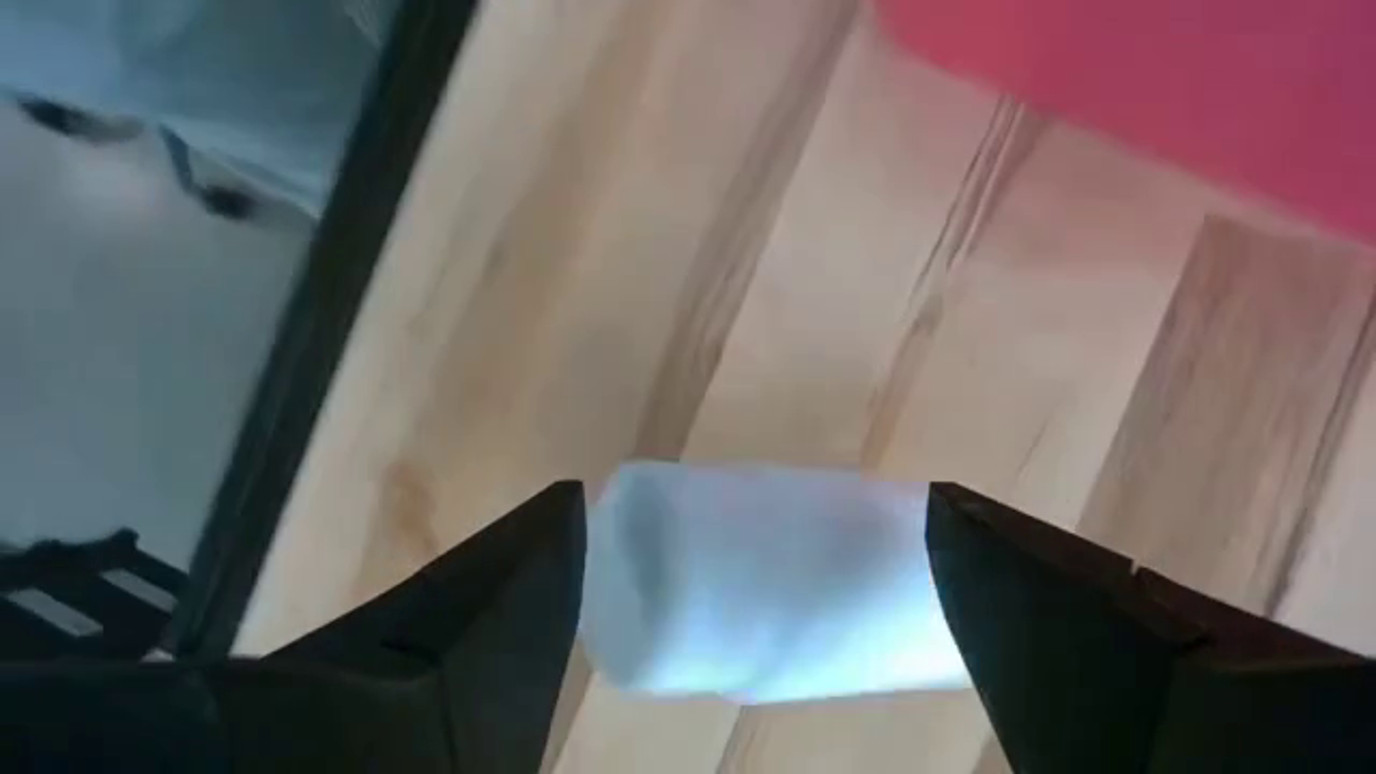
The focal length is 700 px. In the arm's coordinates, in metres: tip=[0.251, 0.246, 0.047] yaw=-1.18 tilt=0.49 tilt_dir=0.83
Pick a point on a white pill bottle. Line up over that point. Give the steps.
White pill bottle: pixel (753, 585)
Spot straight below the gripper: (790, 491)
Error right in the image ≈ -0.006 m
Error up in the image ≈ -0.016 m
Image right, in the arm's axes = (cos(yaw), sin(yaw)) = (cos(-1.18), sin(-1.18)) = (0.381, -0.925)
Image up, in the arm's axes = (-sin(yaw), cos(yaw)) = (0.925, 0.381)
Move = error right · image right + error up · image up = -0.006 · (0.381, -0.925) + (-0.016) · (0.925, 0.381) = (-0.017, -0.001) m
Target = tip + move = (0.251, 0.246) + (-0.017, -0.001) = (0.234, 0.245) m
Distance to move = √((-0.017)² + (-0.001)²) = 0.017 m
Already lined up (within 0.02 m)? 0.017 < 0.02, so yes
